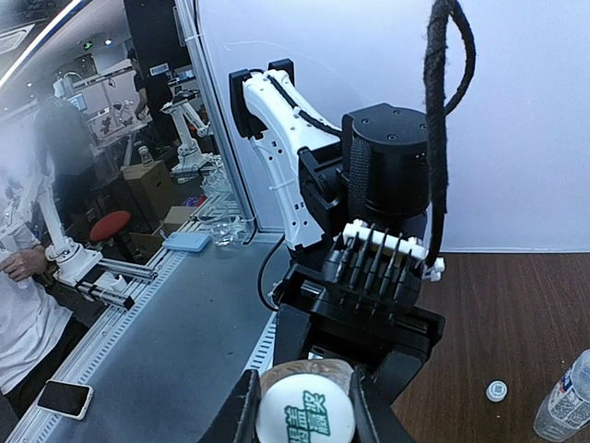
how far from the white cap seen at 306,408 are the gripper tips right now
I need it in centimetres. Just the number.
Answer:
1.6
